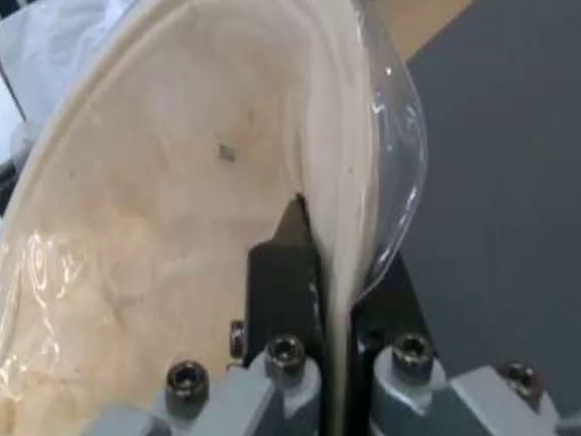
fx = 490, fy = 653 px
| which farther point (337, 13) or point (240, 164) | Point (240, 164). |
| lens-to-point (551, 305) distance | 18.2 cm. |
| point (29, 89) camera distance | 39.8 cm. |
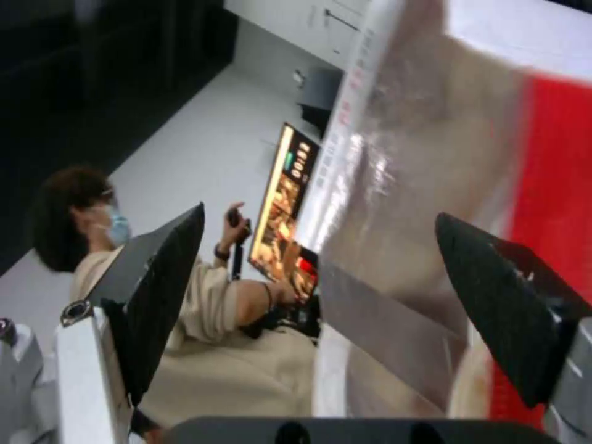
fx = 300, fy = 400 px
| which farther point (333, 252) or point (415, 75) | Point (333, 252). |
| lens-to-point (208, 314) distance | 78.6 cm. |
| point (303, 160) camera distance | 129.8 cm. |
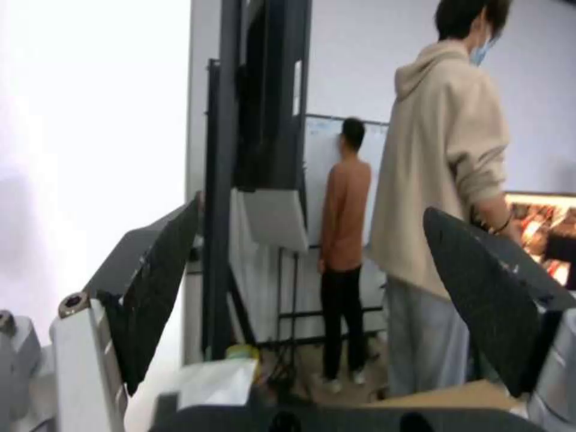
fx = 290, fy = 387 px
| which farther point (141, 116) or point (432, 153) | Point (432, 153). |
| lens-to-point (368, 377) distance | 257.4 cm. |
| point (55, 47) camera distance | 49.7 cm. |
